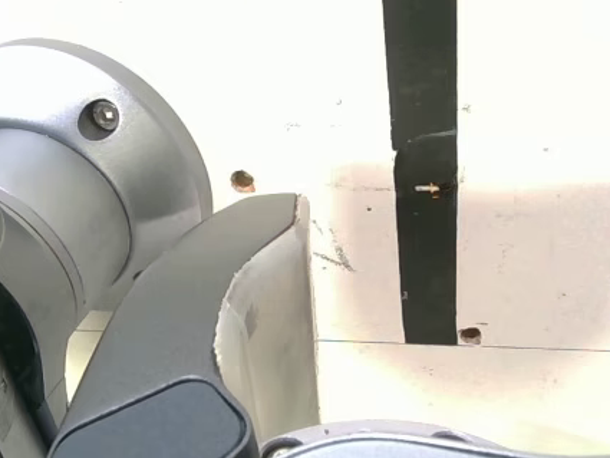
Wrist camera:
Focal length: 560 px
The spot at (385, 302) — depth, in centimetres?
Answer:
around 21.2 cm
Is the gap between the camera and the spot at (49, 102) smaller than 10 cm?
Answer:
no
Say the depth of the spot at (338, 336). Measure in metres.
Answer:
around 0.226 m
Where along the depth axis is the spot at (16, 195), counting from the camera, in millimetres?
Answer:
around 154 mm
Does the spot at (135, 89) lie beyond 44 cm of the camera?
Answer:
no
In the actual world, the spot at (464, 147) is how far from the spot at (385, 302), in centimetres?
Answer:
around 6.8 cm
